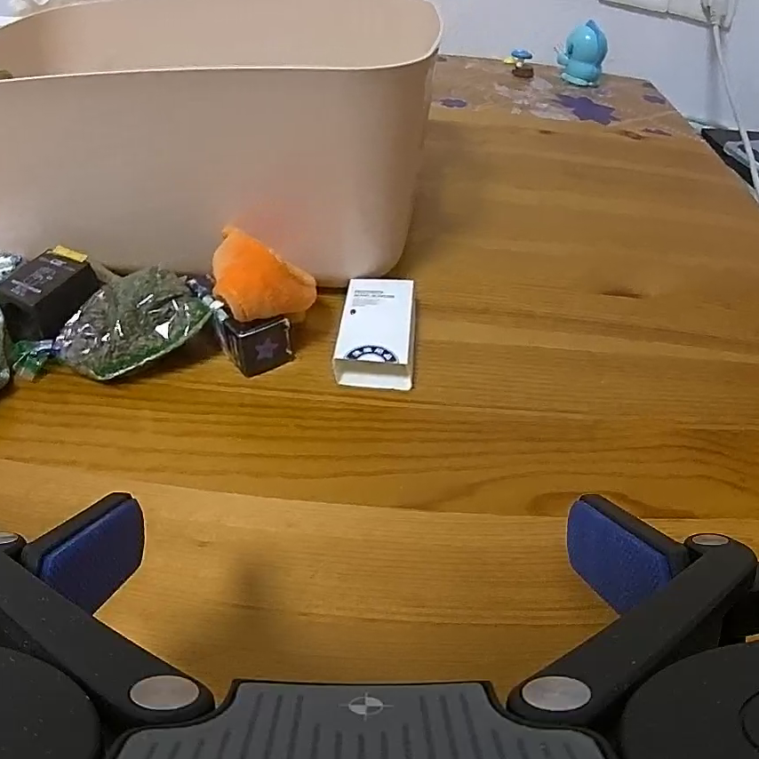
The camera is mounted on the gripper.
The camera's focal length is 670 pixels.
- If the camera had to dodge the orange plush, which way should it dodge, left or right?
- right
- In standard image coordinates, is the x value of the orange plush greater than half the image width?
- no
